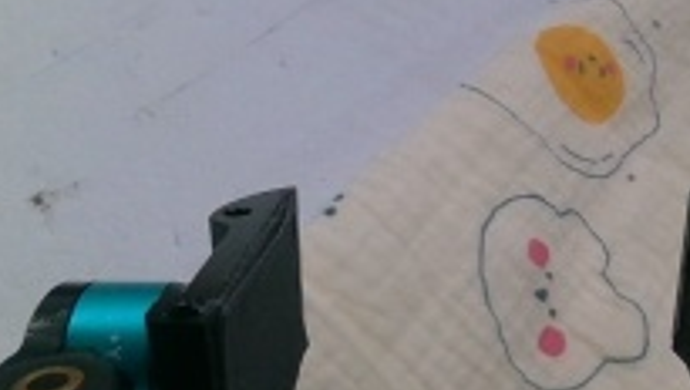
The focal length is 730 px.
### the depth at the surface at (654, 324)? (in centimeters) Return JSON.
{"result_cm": 19.7}

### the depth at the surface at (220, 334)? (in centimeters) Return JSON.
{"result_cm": 7.3}

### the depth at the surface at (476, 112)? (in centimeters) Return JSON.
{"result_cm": 21.4}

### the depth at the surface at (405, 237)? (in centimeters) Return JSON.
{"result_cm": 18.6}

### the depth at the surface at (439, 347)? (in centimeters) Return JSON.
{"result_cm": 17.9}

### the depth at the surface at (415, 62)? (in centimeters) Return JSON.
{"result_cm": 25.4}

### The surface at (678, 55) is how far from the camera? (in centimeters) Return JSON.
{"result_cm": 26.1}

